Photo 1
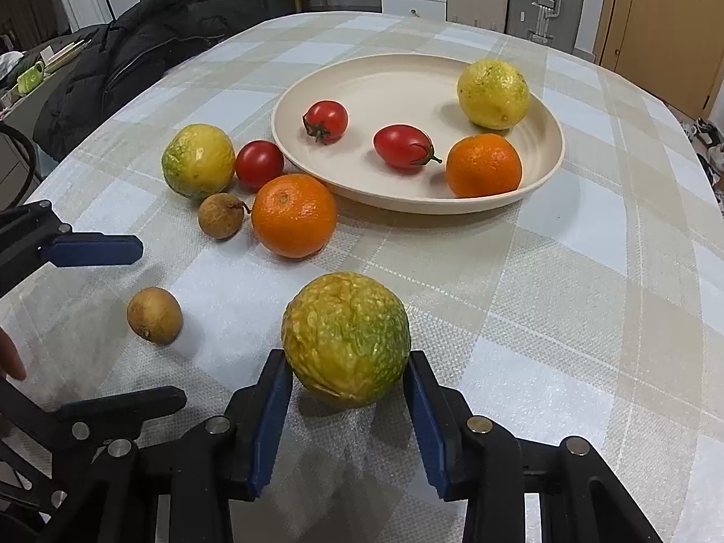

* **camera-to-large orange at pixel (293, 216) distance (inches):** 6
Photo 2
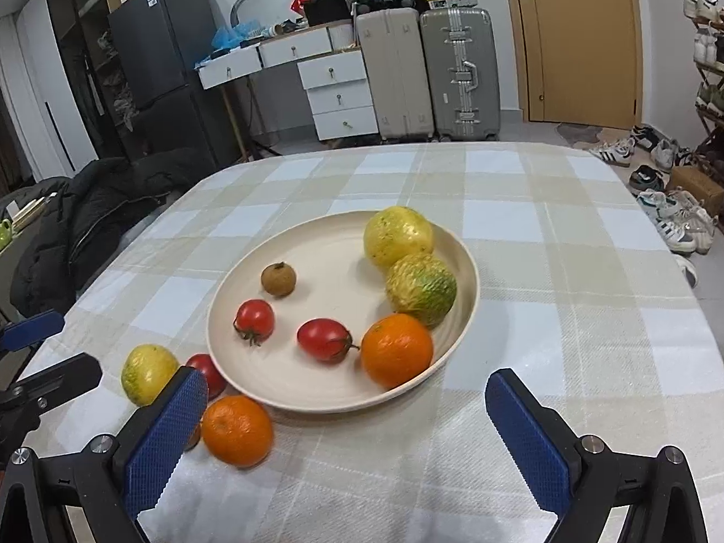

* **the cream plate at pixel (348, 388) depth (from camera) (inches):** 8
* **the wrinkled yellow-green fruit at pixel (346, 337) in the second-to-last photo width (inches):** 2
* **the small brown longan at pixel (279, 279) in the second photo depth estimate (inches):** 11
